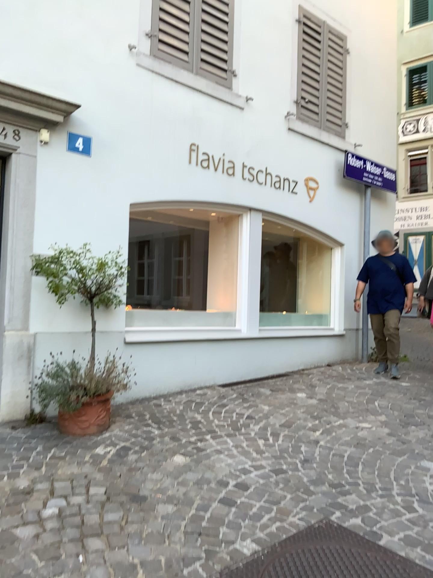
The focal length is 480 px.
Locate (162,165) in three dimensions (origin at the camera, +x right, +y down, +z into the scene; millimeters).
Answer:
(-488, -1080, 4422)

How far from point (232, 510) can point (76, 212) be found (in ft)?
8.32

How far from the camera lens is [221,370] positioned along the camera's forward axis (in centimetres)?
484

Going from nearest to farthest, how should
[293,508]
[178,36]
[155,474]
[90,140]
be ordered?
[293,508]
[155,474]
[90,140]
[178,36]

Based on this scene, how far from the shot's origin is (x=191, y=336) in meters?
4.66

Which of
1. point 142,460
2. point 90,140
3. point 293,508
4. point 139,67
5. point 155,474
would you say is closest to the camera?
point 293,508

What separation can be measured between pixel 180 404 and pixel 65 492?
1.73 meters

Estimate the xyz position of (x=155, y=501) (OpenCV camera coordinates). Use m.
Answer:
(-0.30, 1.09, 2.41)

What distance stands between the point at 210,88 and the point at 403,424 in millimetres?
3571

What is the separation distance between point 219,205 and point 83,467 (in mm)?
2827

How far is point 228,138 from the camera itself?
16.3 ft

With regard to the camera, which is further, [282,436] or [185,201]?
[185,201]

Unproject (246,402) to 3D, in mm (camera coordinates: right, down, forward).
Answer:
(264, 1038, 4203)

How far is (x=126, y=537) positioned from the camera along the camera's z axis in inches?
82.0

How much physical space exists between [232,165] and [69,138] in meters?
1.75

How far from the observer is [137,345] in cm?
425

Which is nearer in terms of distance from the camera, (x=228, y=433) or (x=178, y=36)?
(x=228, y=433)

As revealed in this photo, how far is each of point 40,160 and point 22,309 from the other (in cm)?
113

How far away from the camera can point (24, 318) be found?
140 inches

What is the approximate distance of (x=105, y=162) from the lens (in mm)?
4031

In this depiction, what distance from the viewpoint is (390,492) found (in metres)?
2.66

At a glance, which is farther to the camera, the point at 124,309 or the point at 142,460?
the point at 124,309

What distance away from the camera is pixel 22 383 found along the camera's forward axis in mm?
3512
